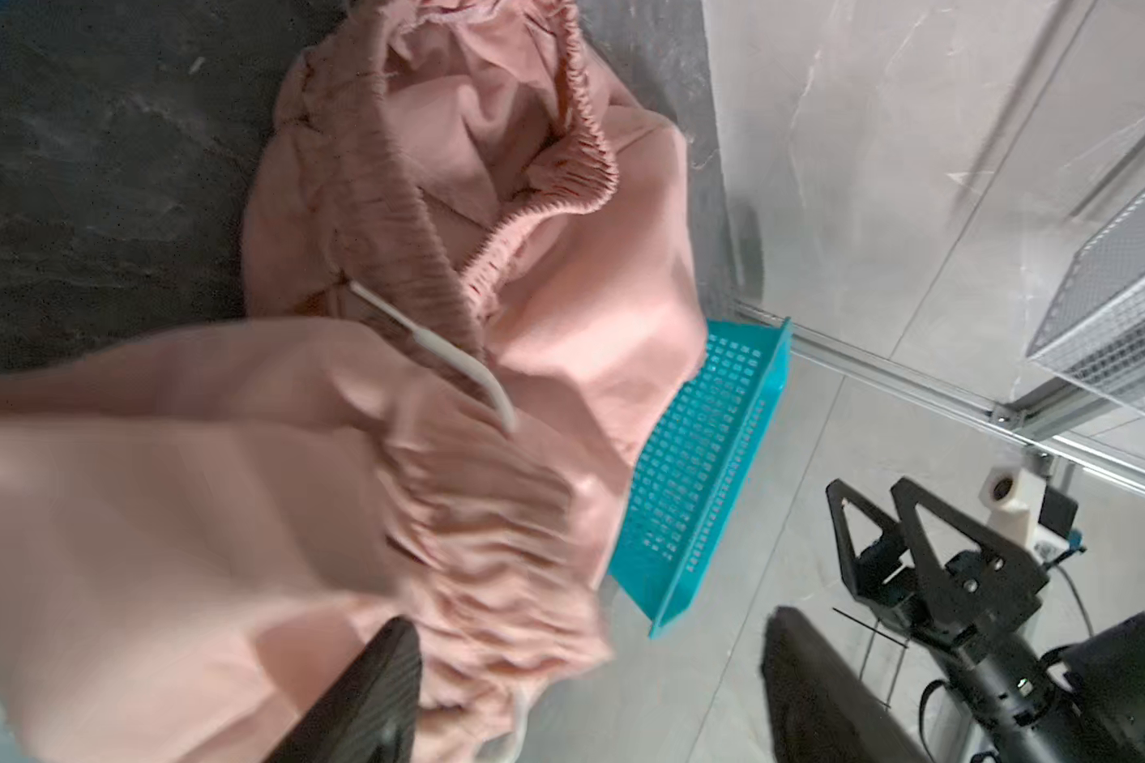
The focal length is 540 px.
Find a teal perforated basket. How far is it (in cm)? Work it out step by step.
Pixel: (692, 467)
Edge pixels: (635, 602), (753, 325)
Span in the image = √((753 - 635)² + (602 - 325)²) = 301 px
Real span ≈ 30.4 cm
Depth = focal length × real span / span in the image = 540 × 30.4 / 301 = 54.5 cm
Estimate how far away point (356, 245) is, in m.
0.16
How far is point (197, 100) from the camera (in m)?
0.15
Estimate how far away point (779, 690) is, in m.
0.09
